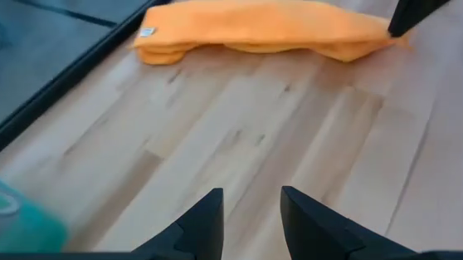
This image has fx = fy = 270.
Does aligning the hand with the orange cloth seen at x=260, y=26 involve moving right? Write 1 for yes and 0 for no. Answer: 1
In the wrist cam, what up/down offset separates the end effector's pointing axis from the orange cloth seen at x=260, y=26? Answer: 9.1 cm up
What is the projected distance from the fingertips to the orange cloth seen at x=260, y=26 along the approach direction? Answer: 29.0 cm
